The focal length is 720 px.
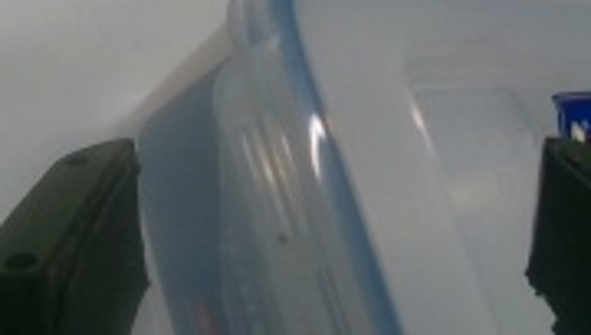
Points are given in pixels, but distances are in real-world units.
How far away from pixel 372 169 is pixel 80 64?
0.085 m

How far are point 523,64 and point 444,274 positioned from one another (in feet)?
0.207

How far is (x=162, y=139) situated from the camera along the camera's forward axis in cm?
13.7

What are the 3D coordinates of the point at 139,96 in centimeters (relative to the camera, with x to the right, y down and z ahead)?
(-3.9, -1.8, 17.5)

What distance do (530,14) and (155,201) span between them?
0.322ft

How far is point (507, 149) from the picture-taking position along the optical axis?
0.137m

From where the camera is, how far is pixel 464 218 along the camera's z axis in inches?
5.06

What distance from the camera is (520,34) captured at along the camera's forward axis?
6.47 inches

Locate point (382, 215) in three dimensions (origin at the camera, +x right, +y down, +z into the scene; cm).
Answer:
(1.4, 0.8, 11.5)

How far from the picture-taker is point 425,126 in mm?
131

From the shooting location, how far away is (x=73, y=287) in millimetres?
72

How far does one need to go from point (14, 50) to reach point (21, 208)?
9.0 centimetres

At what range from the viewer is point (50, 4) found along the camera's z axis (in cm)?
16.8

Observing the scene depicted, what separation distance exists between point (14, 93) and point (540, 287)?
0.115 m

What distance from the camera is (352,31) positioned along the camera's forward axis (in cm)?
12.7

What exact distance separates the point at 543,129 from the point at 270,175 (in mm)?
72

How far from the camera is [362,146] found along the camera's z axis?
0.118 m

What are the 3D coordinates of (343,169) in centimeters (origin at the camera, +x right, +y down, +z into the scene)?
(0.7, 0.0, 11.0)
